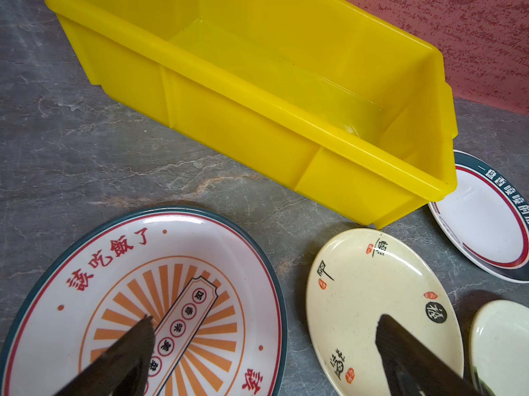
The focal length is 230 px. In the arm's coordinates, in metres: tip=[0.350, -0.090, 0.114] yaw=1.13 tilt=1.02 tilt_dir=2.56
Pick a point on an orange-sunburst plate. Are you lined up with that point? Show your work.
Orange-sunburst plate: pixel (169, 244)
Where the gripper would land if lowered straight down: (235, 338)
Offset right in the picture ≈ -0.062 m
Offset up in the picture ≈ 0.066 m
Picture right, in the arm's axes = (cos(yaw), sin(yaw)) = (cos(1.13), sin(1.13)) = (0.427, 0.904)
Picture up, in the arm's axes = (-sin(yaw), cos(yaw)) = (-0.904, 0.427)
Move = offset right * picture right + offset up * picture up = -0.062 * (0.427, 0.904) + 0.066 * (-0.904, 0.427) = (-0.086, -0.028) m
Target = tip + move = (0.350, -0.090) + (-0.086, -0.028) = (0.264, -0.118) m
Length of the move = sqrt((-0.086)^2 + (-0.028)^2) = 0.090 m
Lined up (within 0.02 m)? 0.090 >= 0.02, so no
